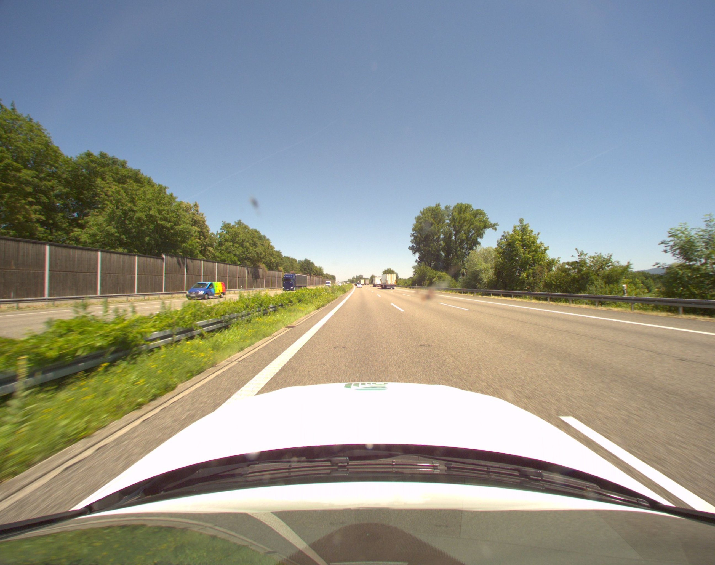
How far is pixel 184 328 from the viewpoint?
5.92 metres

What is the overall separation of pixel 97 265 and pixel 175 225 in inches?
451

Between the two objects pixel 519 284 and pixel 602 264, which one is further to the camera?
pixel 519 284

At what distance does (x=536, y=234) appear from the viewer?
90.2 ft

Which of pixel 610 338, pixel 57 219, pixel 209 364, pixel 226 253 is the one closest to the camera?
pixel 209 364

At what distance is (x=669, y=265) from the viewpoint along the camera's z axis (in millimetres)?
13884

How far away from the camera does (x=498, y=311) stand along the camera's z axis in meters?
14.1

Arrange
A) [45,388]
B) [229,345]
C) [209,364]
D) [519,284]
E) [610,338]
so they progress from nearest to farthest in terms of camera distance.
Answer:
[45,388], [209,364], [229,345], [610,338], [519,284]

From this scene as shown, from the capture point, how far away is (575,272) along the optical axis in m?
21.6

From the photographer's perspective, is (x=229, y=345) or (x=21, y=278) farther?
(x=21, y=278)

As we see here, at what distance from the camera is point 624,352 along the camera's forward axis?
5.72m

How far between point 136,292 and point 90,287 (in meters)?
4.87

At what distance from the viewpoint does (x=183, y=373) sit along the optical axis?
4323 millimetres

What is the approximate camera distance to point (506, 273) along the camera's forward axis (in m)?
31.6

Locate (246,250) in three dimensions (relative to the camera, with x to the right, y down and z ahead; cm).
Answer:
(-2429, -628, 5610)

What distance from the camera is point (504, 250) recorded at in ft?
93.6

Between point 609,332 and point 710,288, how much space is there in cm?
1025

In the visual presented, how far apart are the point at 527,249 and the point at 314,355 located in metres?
28.1

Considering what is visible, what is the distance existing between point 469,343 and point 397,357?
224 cm

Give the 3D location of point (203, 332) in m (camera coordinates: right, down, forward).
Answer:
(-3.97, 1.27, 6.66)

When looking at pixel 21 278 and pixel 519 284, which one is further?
pixel 519 284

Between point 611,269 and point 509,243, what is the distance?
1040 cm

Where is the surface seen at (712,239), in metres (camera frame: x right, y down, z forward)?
(16.53, -1.94, 12.64)
